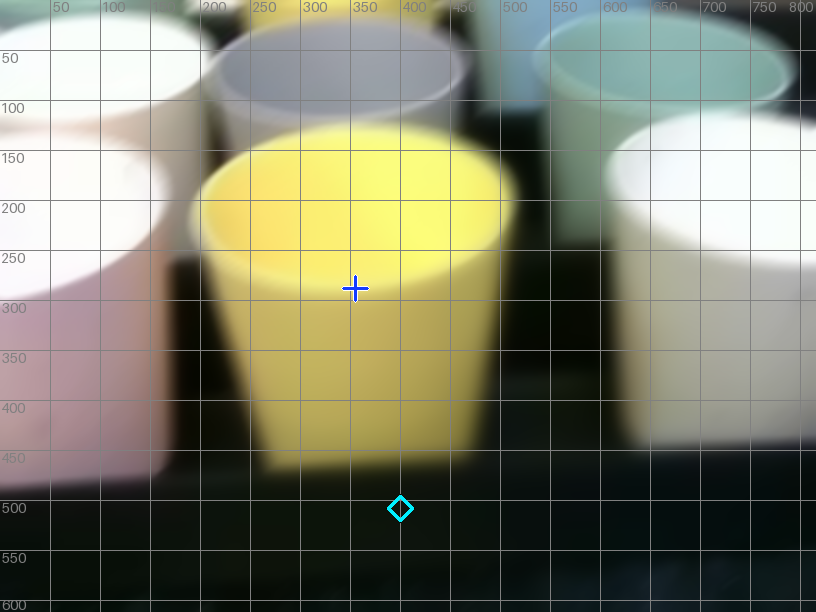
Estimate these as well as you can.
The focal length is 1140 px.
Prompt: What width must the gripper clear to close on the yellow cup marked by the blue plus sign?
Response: It measures about 63 mm.

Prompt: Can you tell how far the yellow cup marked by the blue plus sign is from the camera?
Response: Estimated at 232 mm.

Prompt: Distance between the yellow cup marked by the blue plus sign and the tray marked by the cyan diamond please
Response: I get 63 mm.

